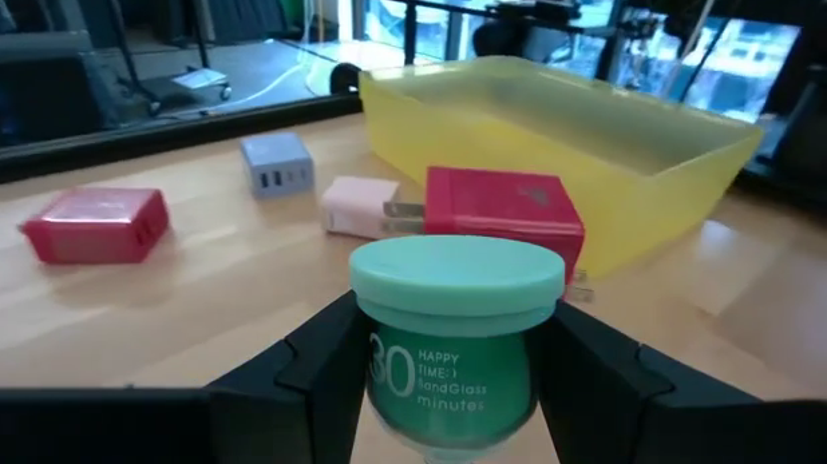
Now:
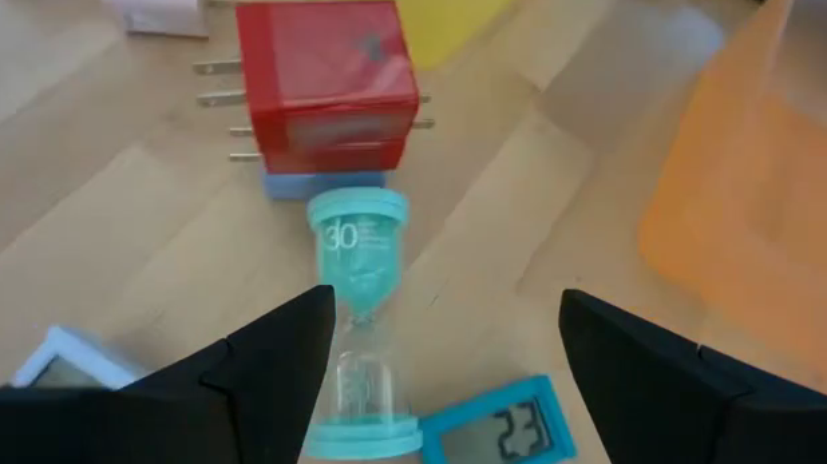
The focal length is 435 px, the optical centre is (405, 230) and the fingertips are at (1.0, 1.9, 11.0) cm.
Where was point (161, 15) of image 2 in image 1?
[354, 215]
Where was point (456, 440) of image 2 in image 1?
out of view
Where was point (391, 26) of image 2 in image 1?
[557, 190]
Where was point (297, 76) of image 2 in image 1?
[471, 205]
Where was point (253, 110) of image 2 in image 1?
[429, 222]
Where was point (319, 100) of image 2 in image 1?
[490, 220]
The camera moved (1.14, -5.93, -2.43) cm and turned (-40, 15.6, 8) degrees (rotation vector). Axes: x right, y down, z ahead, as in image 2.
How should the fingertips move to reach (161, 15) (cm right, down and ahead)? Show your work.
Same point in image 1: (354, 215)
Lens distortion: small
With the camera's turn undone = (354, 215) rotated by (40, -15.6, -8) degrees = (148, -160)
Parallax in y = -160 - 15 = -175 px
Pixels from centre = -160 - 230 = -390 px
Depth = (focal length * move down - pixels from centre * move ahead) / parallax = (435 * (-5.93) - (-390) * (-2.43)) / (-175) = (-2579.55 - 947.7) / (-175) = -3527.25 / (-175) = 20.2 cm
Right of the camera: about -11.5 cm
Down from the camera: about -10.1 cm
Offset = (right, down, depth) - fingertips = (-11.5, -10.1, 20.2) - (1.0, 1.9, 11.0) = (-12.5, -12.0, 9.2) cm
If I closed now, would that point be between the fingertips? no
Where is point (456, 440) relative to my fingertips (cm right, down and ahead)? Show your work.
Same point in image 1: out of view, so can't triangulate
Depth by eye: about 17.6 cm
Right of the camera = (x - centre x) * depth / focal length = (456 - 405) * 17.6 / 435 = 2.1 cm
Down from the camera = (y - centre y) * depth / focal length = (440 - 230) * 17.6 / 435 = 8.5 cm
Offset = (right, down, depth) - fingertips = (2.1, 8.5, 17.6) - (1.0, 1.9, 11.0) = (1.1, 6.6, 6.6) cm
If I closed now, would that point be between the fingertips? no
